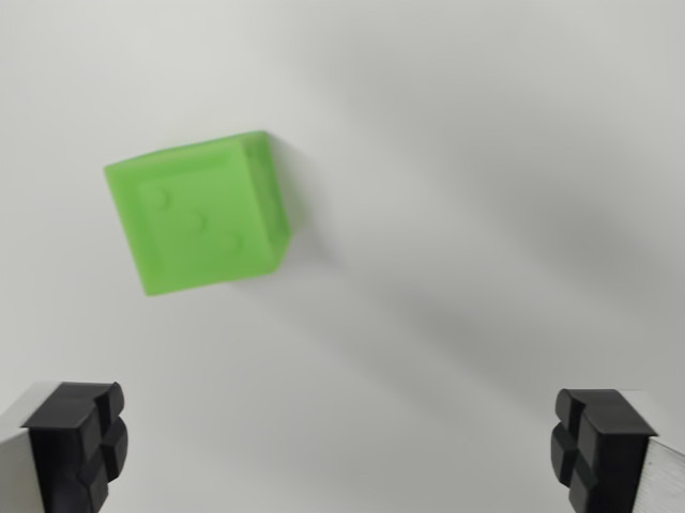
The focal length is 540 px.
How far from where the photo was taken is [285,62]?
0.796 feet

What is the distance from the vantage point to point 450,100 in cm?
24.7

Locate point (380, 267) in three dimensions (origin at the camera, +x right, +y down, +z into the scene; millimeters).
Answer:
(14, 5, 268)

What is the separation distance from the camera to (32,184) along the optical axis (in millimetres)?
258

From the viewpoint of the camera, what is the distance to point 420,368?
0.930 ft

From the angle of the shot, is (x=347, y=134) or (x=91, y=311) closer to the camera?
(x=347, y=134)

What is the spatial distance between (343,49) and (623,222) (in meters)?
0.156

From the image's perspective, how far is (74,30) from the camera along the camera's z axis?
240 millimetres

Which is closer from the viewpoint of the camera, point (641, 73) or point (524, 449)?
point (641, 73)

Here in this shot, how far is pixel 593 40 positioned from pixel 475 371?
167mm

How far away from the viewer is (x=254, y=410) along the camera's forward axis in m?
0.290

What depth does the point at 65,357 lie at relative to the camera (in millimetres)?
282

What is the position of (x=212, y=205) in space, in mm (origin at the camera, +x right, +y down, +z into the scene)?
(-53, -20, 207)

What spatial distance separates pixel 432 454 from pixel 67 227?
222 millimetres

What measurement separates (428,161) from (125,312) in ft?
0.552

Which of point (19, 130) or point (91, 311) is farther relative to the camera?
point (91, 311)

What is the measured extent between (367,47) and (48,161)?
15.7 centimetres

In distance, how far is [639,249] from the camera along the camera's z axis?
10.47 inches

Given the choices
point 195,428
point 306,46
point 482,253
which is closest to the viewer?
point 306,46

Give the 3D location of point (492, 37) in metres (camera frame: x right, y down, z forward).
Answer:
(0.062, -0.097, 0.240)

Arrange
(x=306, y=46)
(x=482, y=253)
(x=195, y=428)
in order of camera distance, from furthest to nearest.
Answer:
1. (x=195, y=428)
2. (x=482, y=253)
3. (x=306, y=46)

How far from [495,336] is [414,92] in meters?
0.128

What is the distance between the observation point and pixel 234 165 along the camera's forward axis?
7.98 inches
